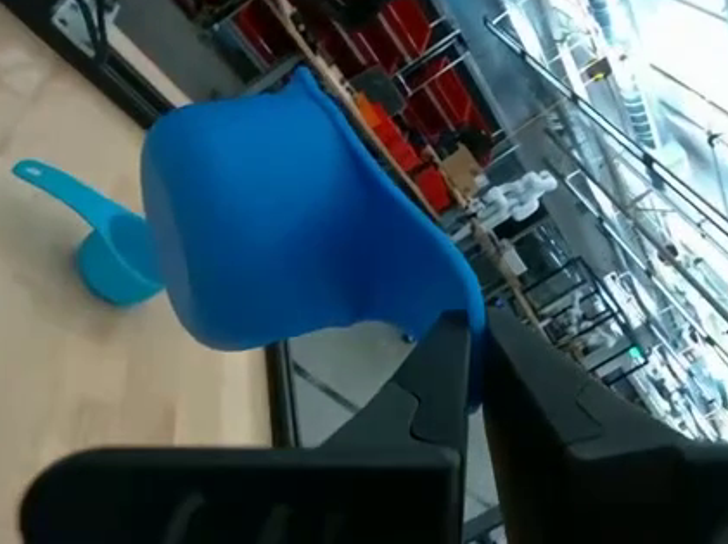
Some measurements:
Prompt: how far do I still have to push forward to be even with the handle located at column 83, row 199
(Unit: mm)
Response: ~291 millimeters.

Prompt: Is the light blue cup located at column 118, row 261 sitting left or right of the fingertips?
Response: Left.

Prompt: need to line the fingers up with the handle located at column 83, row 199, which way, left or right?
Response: Left.

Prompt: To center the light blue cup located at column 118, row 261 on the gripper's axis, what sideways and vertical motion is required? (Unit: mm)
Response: 222 millimeters left and 102 millimeters down.

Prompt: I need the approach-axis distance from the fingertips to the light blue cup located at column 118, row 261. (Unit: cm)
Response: ~27.5 centimeters.

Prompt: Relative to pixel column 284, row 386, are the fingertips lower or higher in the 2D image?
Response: Higher.

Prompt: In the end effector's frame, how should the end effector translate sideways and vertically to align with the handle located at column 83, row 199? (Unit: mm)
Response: 248 millimeters left and 60 millimeters down.

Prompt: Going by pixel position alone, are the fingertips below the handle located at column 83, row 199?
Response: Yes.

